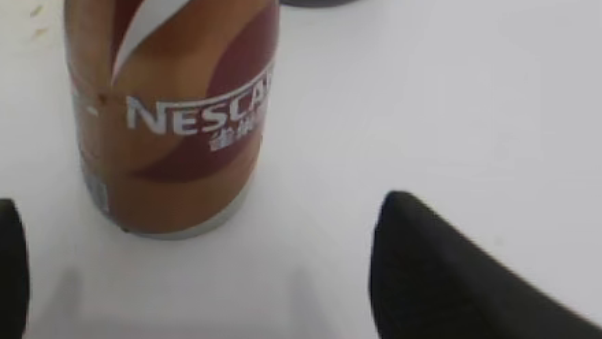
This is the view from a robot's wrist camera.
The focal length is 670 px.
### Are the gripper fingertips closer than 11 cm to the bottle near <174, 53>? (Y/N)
Y

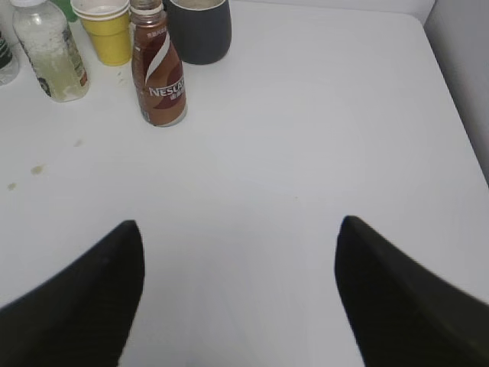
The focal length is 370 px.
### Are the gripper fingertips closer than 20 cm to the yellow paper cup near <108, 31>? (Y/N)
N

